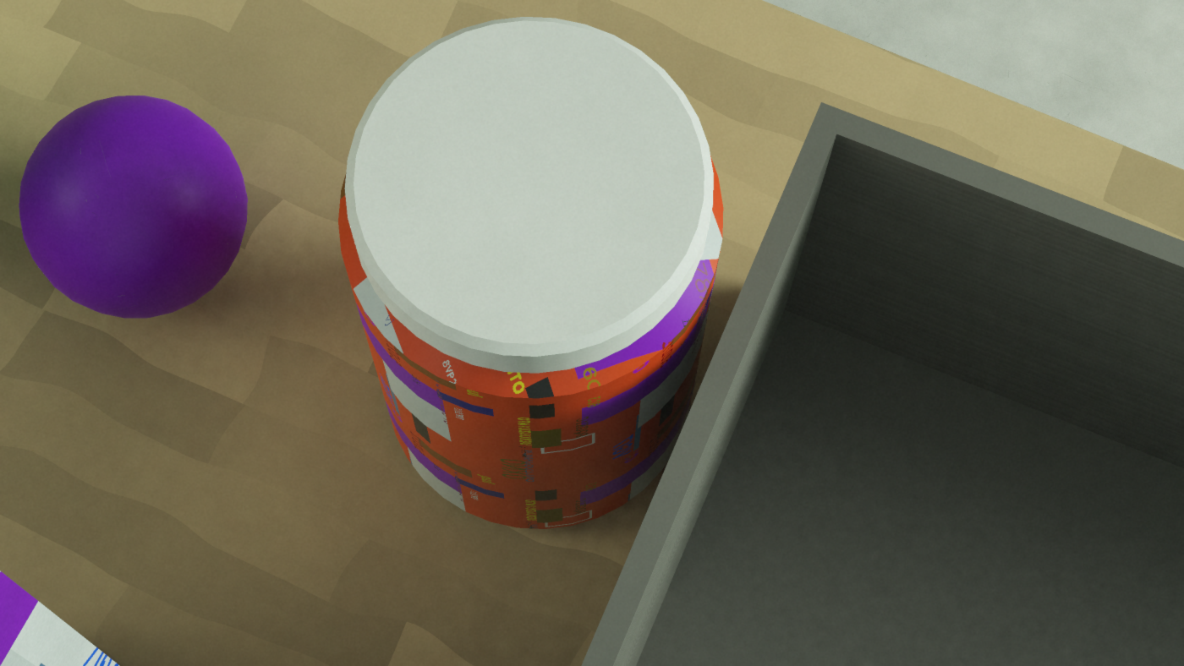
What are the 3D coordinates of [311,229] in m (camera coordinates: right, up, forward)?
(-0.079, 0.029, 0.570)

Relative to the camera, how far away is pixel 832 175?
1.542 feet

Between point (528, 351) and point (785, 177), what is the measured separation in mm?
188

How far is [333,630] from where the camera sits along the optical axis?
534mm

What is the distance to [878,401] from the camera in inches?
21.75

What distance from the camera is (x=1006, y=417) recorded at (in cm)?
55.1

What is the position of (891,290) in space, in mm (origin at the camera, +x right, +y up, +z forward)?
(77, 11, 518)

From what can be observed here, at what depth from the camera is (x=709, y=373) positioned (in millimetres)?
432

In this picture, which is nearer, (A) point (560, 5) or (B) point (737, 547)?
(B) point (737, 547)

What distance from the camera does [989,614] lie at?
53.4cm

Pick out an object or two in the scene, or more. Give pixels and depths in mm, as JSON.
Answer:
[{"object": "ball", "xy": [133, 206], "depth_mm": 511}]

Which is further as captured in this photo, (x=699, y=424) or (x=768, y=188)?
(x=768, y=188)

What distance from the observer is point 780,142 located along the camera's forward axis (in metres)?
0.580

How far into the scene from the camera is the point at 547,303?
410mm

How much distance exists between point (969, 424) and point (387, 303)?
0.198m

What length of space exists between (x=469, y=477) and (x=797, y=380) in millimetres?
105

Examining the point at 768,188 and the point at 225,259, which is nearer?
the point at 225,259

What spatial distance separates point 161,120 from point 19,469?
0.343 ft
